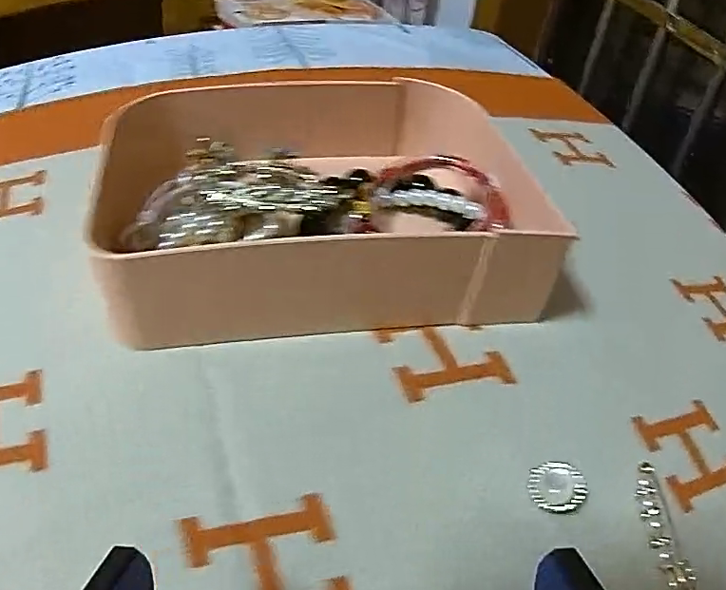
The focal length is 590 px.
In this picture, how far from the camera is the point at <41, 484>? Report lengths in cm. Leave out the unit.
16.2
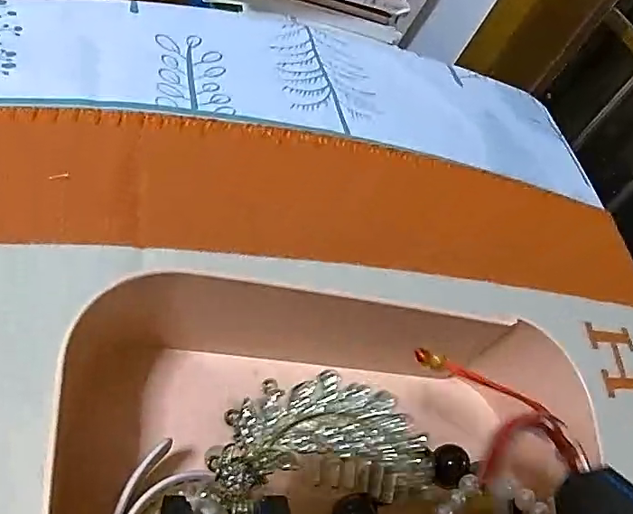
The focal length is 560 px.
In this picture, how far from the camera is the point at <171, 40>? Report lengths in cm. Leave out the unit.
28.6
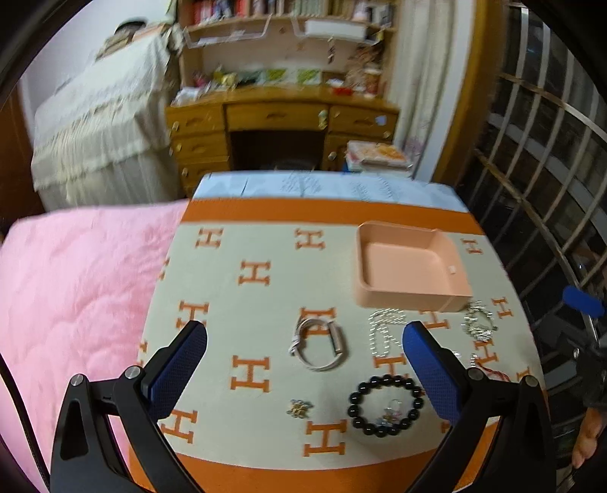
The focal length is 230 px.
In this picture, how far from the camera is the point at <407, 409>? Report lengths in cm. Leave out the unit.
21.7
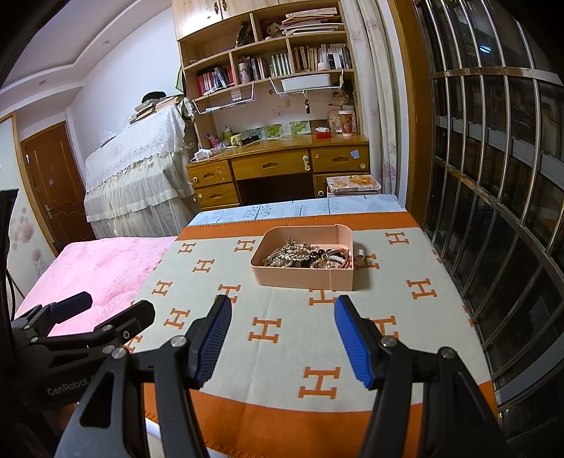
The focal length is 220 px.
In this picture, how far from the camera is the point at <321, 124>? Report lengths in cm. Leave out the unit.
147.1
